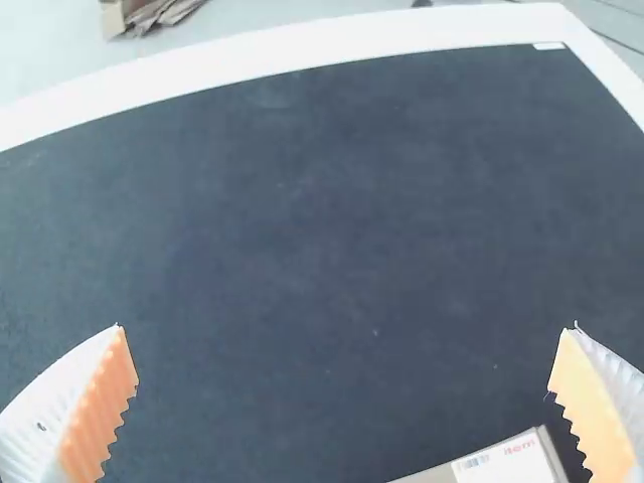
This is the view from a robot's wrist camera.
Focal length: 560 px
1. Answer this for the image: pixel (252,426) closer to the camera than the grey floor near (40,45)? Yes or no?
yes
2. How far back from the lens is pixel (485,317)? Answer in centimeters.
53.3 cm
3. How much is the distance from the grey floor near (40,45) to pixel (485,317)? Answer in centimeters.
290.3 cm
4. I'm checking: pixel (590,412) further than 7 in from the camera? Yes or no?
no
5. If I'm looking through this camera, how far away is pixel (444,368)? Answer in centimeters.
49.9 cm
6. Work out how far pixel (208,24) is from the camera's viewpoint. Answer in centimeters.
233.2 cm
